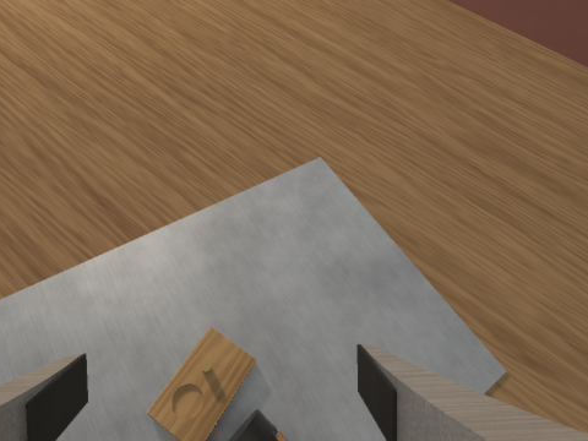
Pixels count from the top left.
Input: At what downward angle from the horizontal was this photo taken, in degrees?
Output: 57°.
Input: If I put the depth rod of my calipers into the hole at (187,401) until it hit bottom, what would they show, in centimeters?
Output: 0.3 centimeters.
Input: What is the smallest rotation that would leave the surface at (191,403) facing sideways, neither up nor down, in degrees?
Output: 90°.
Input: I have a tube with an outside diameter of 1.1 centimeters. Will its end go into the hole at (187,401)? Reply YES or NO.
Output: YES.
